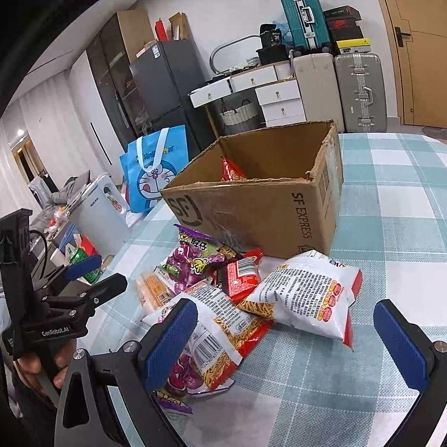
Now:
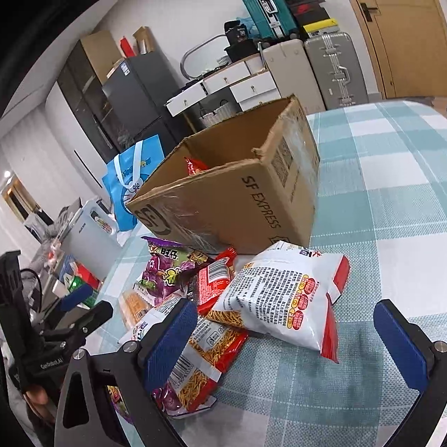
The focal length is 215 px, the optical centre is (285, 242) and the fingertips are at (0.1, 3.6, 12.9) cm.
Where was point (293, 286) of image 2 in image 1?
[324, 288]
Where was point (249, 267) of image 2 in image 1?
[285, 268]
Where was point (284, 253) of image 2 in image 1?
[316, 260]
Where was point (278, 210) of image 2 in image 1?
[314, 224]
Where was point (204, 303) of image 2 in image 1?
[236, 294]
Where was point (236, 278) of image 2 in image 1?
[272, 276]
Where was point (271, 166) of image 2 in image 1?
[318, 187]
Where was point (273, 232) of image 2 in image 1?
[304, 241]
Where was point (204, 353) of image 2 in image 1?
[232, 337]
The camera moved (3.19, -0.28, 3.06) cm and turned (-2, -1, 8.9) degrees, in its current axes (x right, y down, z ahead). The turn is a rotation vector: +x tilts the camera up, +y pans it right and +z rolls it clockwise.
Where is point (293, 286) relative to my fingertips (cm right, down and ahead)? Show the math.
In image 1: (324, 288)
Lens distortion: small
With the camera's turn undone = (324, 288) rotated by (2, 1, -8.9) degrees = (334, 274)
Parallax in x = 334 - 293 = 41 px
Pixels from centre = 334 - 285 = 49 px
Depth = (focal length * move right - pixels from centre * move ahead) / parallax = (215 * 3.19 - 49 * 3.06) / 41 = (685.85 - 149.94) / 41 = 535.91 / 41 = 13.1 cm
Right of the camera = (x - centre x) * depth / focal length = (293 - 285) * 13.1 / 215 = 0.5 cm
Down from the camera = (y - centre y) * depth / focal length = (286 - 242) * 13.1 / 215 = 2.7 cm
Offset = (right, down, depth) - fingertips = (0.5, 2.7, 13.1) - (0.1, 3.6, 12.9) = (0.4, -0.9, 0.2) cm
Would closing now pinch that exact spot? yes
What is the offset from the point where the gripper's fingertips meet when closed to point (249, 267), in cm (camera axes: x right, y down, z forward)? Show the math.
In image 1: (285, 268)
Lens distortion: small
With the camera's turn undone = (285, 268) rotated by (2, 1, -8.9) degrees = (292, 260)
Parallax in x = 292 - 249 = 43 px
Pixels from centre = 292 - 285 = 7 px
Depth = (focal length * move right - pixels from centre * move ahead) / parallax = (215 * 3.19 - 7 * 3.06) / 43 = (685.85 - 21.42) / 43 = 664.43 / 43 = 15.5 cm
Right of the camera = (x - centre x) * depth / focal length = (249 - 285) * 15.5 / 215 = -2.6 cm
Down from the camera = (y - centre y) * depth / focal length = (267 - 242) * 15.5 / 215 = 1.8 cm
Offset = (right, down, depth) - fingertips = (-2.6, 1.8, 15.5) - (0.1, 3.6, 12.9) = (-2.7, -1.8, 2.6) cm
Would closing now pinch that exact spot? no
